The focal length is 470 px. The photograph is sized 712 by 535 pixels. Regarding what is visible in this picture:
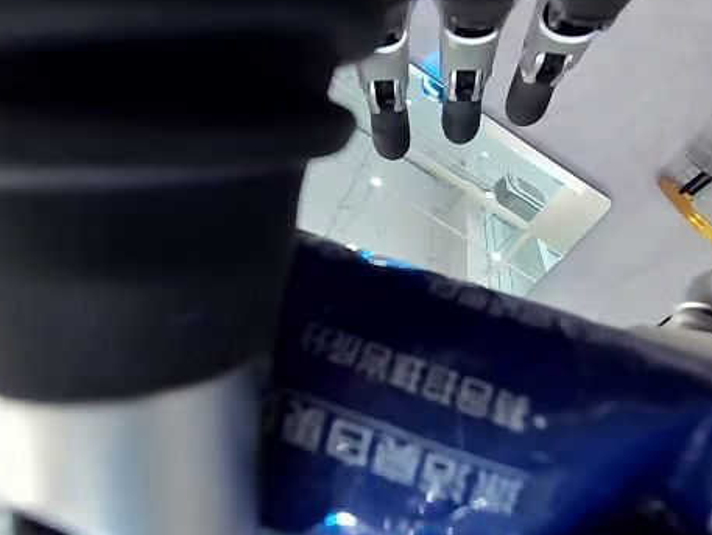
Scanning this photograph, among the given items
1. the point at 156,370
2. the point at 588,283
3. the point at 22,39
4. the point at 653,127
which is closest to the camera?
the point at 22,39

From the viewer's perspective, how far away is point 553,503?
7.2cm

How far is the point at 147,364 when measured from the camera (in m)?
0.065

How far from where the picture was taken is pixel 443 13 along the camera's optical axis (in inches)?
5.06

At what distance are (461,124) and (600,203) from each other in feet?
1.778

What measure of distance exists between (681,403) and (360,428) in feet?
0.166

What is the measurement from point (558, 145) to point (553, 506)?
619 mm

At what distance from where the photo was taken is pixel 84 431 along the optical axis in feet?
0.222

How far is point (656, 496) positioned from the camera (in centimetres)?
7.0

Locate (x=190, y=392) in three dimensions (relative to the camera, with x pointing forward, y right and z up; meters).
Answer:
(0.071, -0.023, -0.018)

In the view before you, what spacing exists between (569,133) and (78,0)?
0.647 meters

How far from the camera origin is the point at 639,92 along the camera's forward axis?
0.544 m

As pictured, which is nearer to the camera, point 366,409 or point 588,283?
point 366,409

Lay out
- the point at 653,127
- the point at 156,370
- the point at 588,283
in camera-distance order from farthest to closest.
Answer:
the point at 588,283
the point at 653,127
the point at 156,370

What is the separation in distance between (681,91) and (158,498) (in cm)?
67.7

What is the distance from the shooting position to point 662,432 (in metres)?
0.070

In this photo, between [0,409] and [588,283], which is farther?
[588,283]

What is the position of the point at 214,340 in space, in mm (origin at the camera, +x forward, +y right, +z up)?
(68, -20, -10)

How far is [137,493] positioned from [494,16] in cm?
12.9

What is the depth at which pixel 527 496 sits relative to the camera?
73 millimetres

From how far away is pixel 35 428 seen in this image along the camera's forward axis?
67 millimetres

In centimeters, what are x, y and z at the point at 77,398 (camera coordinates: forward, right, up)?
(6.6, -3.6, -1.7)
